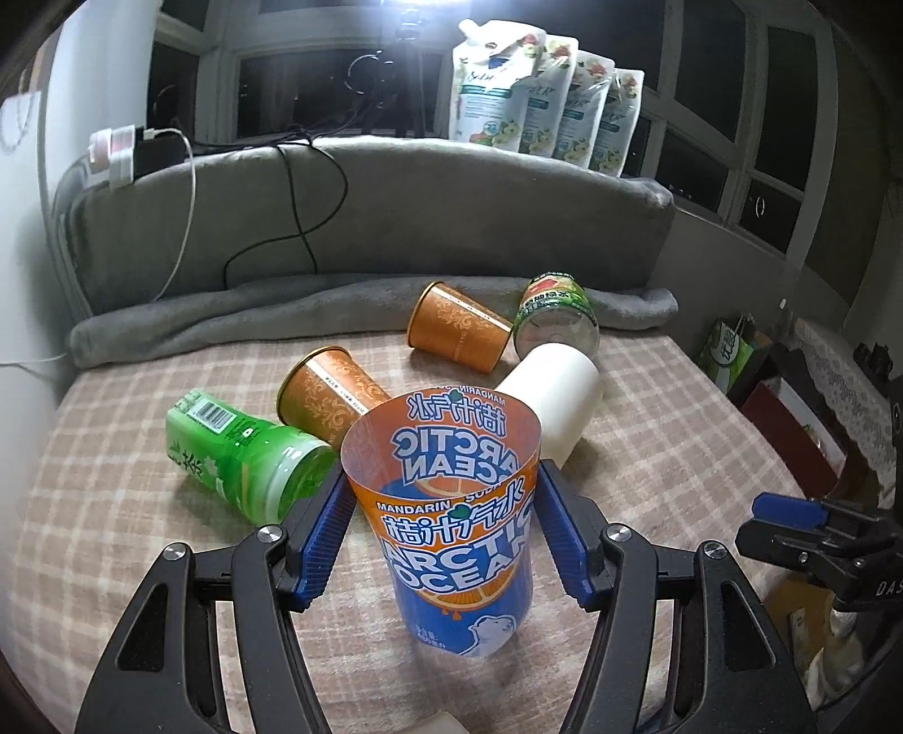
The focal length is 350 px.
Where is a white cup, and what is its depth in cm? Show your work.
Pixel: (556, 378)
Edge pixels: (518, 364), (585, 427)
Apparent size = sqrt((585 - 518)^2 + (427 - 364)^2) = 92 px
Real size ≈ 6.6 cm
Distance from the camera = focal length * real size / apparent size = 350 * 6.6 / 92 = 25.1 cm
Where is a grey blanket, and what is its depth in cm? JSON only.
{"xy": [481, 217], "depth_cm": 35.7}
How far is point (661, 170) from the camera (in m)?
1.090
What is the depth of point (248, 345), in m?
0.323
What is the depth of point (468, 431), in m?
0.137
